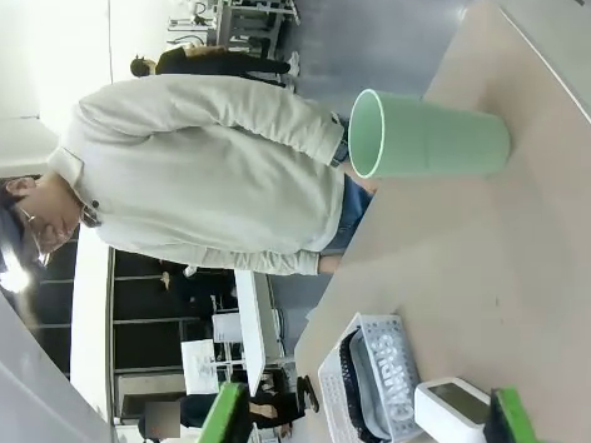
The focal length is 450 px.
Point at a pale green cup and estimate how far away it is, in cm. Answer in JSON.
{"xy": [403, 137], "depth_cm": 40.3}
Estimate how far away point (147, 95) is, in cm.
71.7
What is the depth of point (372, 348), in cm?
67.3
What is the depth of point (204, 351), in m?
5.79
